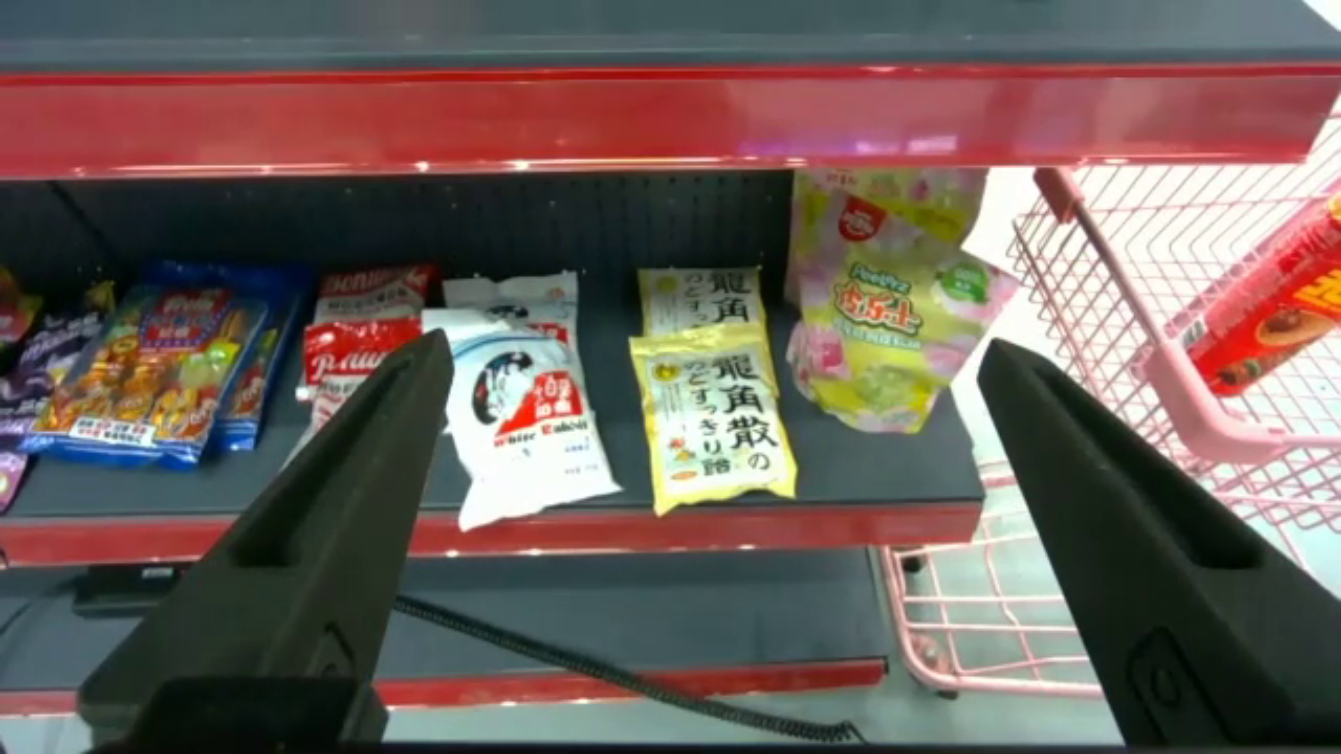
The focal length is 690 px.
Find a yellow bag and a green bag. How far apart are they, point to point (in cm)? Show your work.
Yellow bag: pixel (713, 388), depth ≈ 64.0 cm
Green bag: pixel (891, 294), depth ≈ 55.1 cm
Gap in the image plane ≈ 15.7 cm
Depth gap = 64.0 - 55.1 = 8.9 cm
Distance = √(gap in the image plane² + depth gap²) = √(15.7² + 8.9²) = 18.0 cm
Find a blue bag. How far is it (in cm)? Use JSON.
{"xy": [156, 359], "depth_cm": 64.3}
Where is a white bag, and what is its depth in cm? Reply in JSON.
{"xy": [520, 398], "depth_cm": 59.5}
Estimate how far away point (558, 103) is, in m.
0.267
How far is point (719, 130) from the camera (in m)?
0.274
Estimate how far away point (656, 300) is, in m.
0.717
